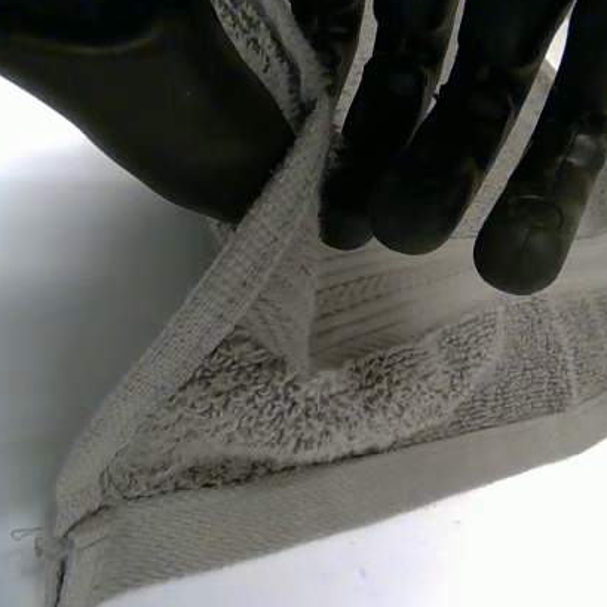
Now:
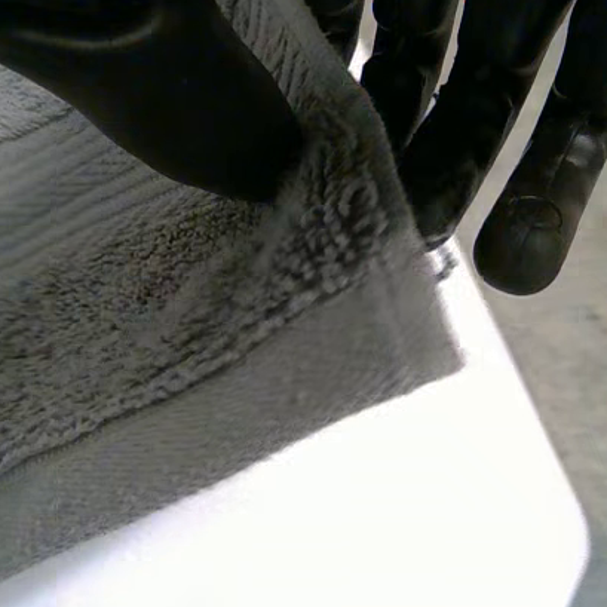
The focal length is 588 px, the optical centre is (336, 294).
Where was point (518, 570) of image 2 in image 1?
out of view
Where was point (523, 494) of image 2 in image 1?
out of view
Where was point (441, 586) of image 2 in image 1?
out of view
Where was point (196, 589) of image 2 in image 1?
out of view
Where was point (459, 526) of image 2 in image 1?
out of view
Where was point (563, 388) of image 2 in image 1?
out of view
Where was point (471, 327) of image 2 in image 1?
out of view
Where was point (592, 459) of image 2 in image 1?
out of view
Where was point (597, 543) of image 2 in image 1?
out of view
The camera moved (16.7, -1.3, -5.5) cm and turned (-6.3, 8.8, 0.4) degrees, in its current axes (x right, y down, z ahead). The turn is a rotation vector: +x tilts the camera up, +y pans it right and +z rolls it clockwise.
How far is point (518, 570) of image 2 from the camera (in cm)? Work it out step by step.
Match in image 1: out of view, so can't triangulate
Estimated depth ≈ 53.0 cm
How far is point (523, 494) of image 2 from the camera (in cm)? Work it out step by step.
Match in image 1: out of view, so can't triangulate
Estimated depth ≈ 58.4 cm
